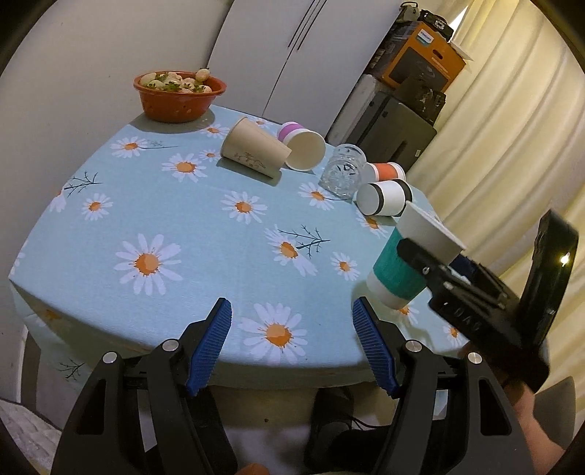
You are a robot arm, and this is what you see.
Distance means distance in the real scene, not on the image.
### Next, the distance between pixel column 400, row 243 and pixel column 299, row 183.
22 cm

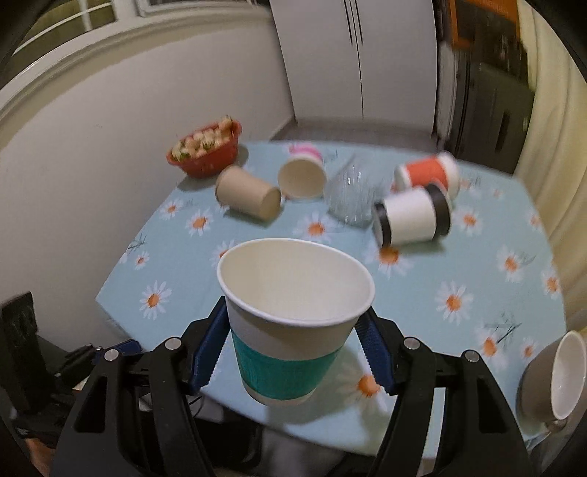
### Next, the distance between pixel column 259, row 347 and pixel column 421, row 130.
169 cm

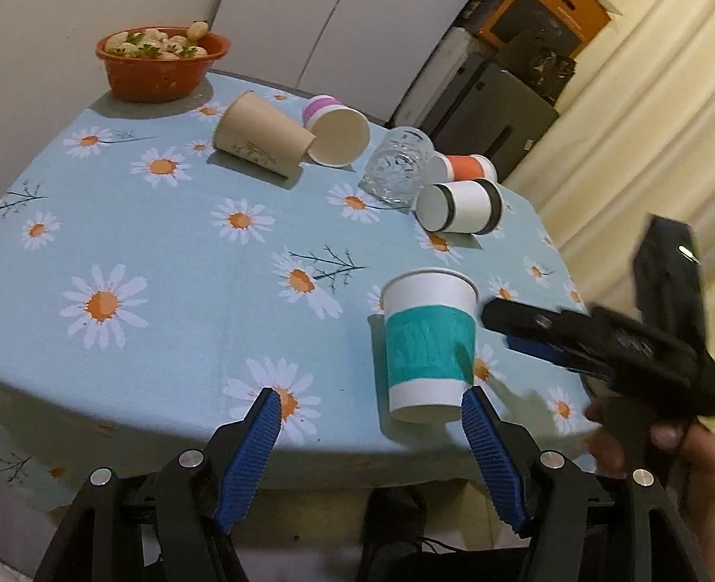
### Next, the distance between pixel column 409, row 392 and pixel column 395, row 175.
26 cm

